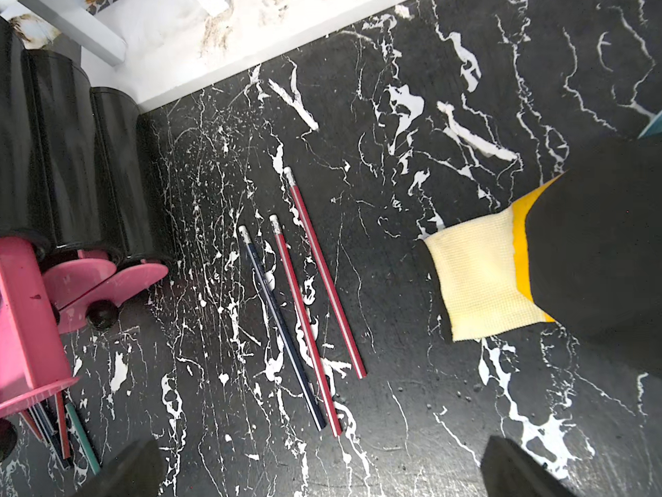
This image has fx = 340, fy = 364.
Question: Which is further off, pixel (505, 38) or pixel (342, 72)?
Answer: Pixel (342, 72) is further.

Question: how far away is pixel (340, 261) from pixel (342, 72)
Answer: ~164 mm

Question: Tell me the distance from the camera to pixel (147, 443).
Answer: That's 84 mm.

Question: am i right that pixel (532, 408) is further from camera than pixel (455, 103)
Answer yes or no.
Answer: No

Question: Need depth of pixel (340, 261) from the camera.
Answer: Close to 300 mm.

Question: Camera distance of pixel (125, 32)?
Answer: Somewhere near 430 mm.

